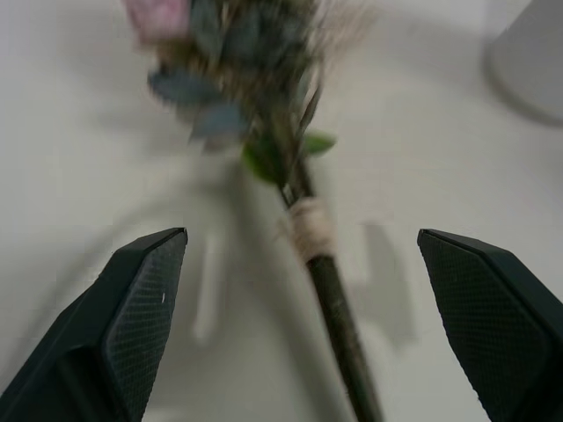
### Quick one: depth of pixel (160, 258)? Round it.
0.08 m

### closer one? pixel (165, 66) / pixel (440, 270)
Pixel (440, 270)

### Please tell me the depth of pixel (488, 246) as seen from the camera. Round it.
0.08 m

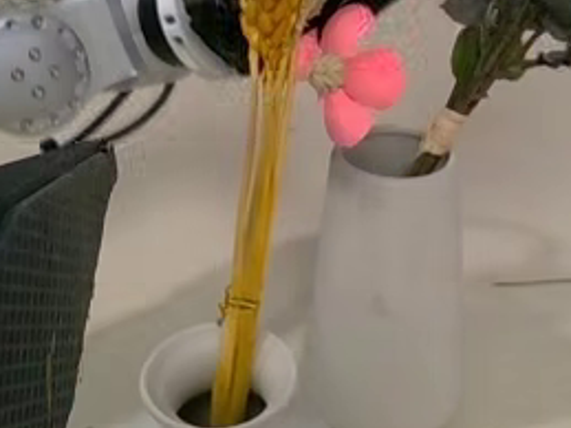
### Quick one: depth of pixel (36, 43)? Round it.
0.36 m

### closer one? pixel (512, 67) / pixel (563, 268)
Pixel (512, 67)

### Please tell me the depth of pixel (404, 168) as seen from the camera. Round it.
0.37 m

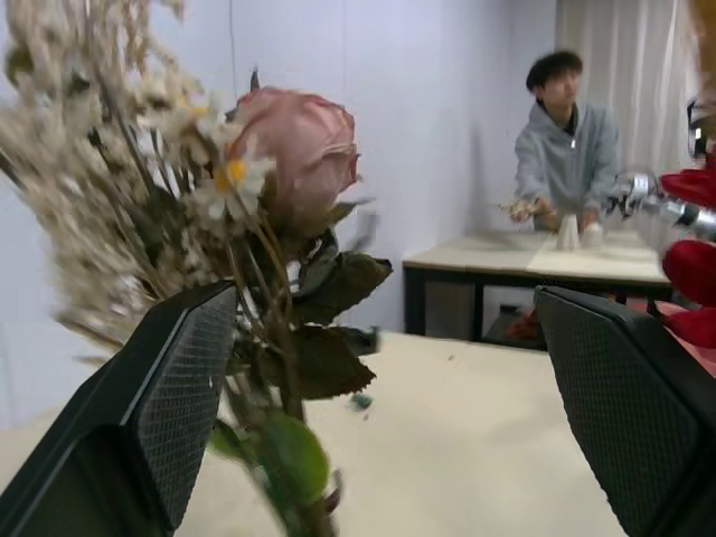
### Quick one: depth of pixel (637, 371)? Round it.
0.07 m

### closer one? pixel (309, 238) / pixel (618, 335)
Pixel (618, 335)

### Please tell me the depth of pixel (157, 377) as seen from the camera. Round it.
0.06 m

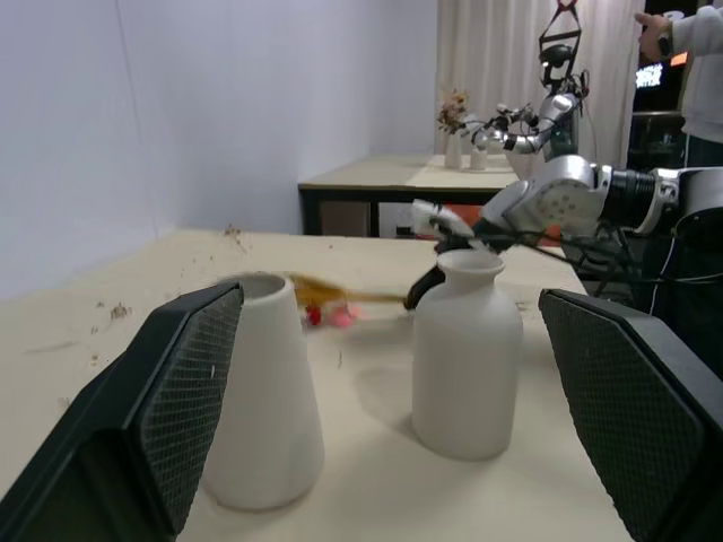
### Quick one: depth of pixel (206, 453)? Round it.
0.08 m

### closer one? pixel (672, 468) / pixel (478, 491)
Pixel (672, 468)

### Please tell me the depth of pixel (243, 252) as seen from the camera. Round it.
0.79 m

